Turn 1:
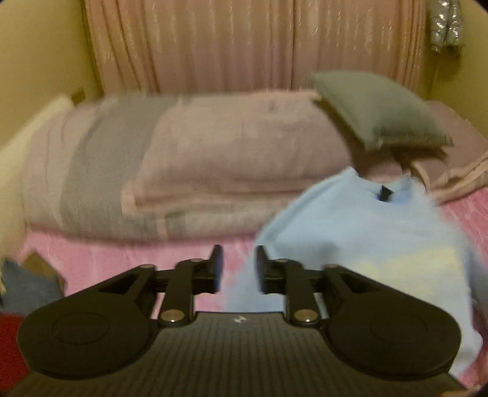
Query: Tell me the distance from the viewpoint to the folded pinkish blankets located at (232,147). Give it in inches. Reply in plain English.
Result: The depth is 20.0 inches.
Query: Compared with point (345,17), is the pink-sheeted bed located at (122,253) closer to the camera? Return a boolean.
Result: True
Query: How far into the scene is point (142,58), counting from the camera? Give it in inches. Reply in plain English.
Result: It's 47.0 inches away.
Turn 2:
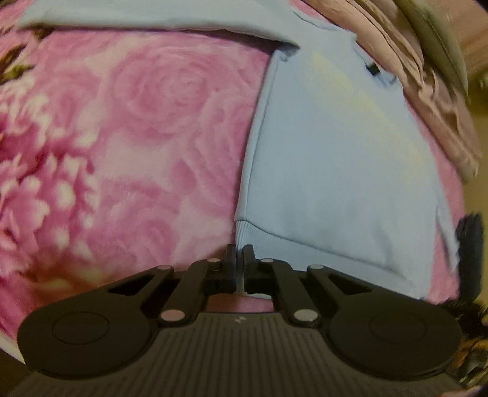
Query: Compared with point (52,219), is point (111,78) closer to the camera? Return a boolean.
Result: False
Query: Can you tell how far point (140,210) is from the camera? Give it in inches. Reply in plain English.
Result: It's about 5.8 inches away.
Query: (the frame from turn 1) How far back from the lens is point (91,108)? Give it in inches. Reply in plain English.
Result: It's roughly 29.2 inches from the lens.
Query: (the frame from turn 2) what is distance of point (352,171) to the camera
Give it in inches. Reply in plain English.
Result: 9.6 inches.
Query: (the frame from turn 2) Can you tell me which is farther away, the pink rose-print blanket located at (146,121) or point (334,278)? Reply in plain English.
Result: The pink rose-print blanket located at (146,121), I'd say.
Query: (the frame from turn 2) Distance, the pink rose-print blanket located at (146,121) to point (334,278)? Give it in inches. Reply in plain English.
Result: Around 6.6 inches.
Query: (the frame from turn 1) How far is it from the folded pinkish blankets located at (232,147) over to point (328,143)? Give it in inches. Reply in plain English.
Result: roughly 9.2 inches
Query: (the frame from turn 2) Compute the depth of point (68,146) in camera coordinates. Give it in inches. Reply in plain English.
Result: 5.3 inches from the camera.
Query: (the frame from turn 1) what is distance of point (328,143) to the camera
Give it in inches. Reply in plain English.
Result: 20.2 inches.
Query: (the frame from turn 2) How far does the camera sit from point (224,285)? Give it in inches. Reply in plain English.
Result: About 3.8 inches from the camera.
